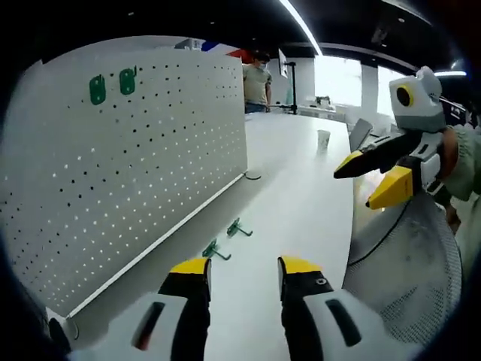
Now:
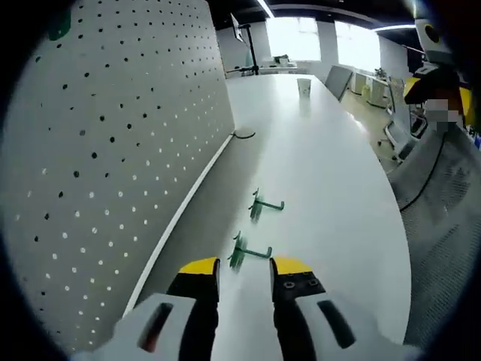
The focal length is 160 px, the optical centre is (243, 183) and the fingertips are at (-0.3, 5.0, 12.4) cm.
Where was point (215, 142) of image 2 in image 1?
[226, 177]
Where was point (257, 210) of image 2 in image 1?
[233, 231]
